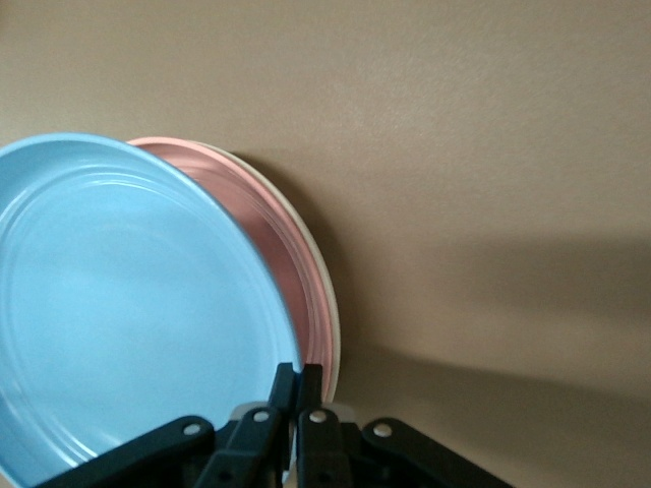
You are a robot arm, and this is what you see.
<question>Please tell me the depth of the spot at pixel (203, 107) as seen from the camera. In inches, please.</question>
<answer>8.9 in</answer>
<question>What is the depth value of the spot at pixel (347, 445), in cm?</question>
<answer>11.0 cm</answer>
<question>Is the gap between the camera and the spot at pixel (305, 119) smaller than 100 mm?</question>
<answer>No</answer>
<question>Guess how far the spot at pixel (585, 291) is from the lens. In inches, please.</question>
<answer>6.2 in</answer>
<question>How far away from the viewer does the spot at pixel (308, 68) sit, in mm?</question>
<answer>195 mm</answer>
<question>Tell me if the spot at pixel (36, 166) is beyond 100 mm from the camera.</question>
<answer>Yes</answer>
